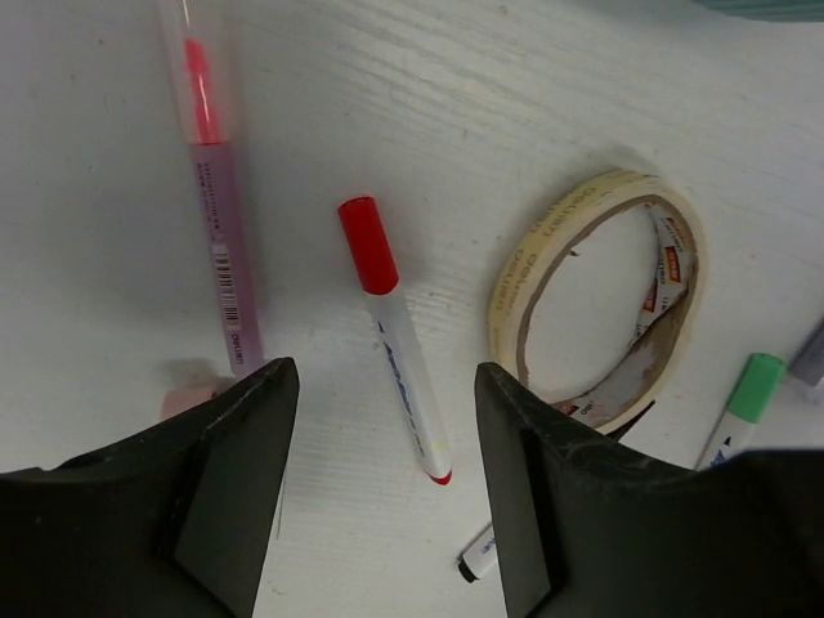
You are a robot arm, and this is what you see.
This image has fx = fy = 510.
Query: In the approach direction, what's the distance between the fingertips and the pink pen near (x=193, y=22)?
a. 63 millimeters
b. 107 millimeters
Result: a.
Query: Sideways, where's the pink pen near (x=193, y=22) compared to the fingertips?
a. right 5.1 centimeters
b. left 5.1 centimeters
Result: b.
